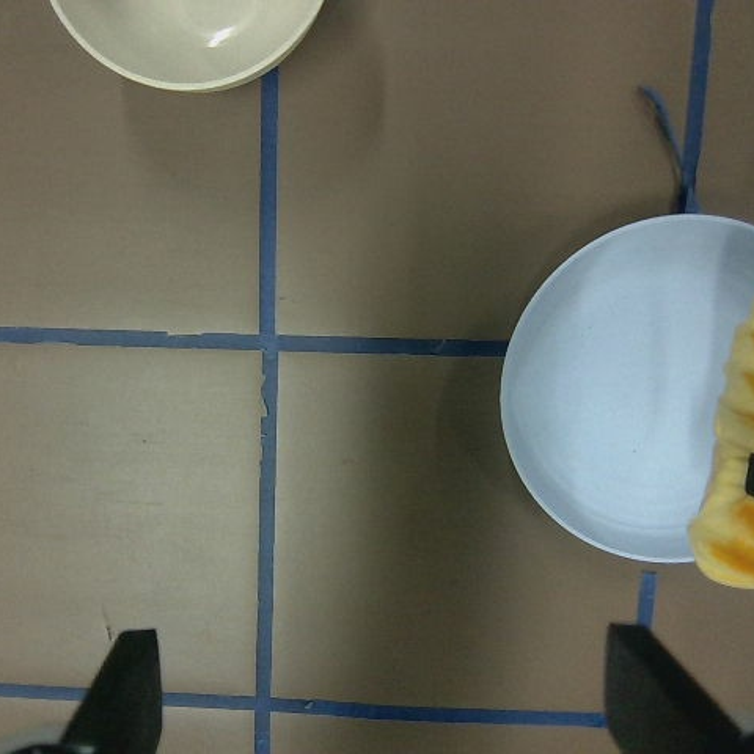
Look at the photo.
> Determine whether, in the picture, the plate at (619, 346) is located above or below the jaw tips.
above
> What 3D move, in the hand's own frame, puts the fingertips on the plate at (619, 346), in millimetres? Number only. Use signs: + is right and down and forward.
[163, -46, 282]
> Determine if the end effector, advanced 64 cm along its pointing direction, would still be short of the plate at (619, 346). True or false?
false
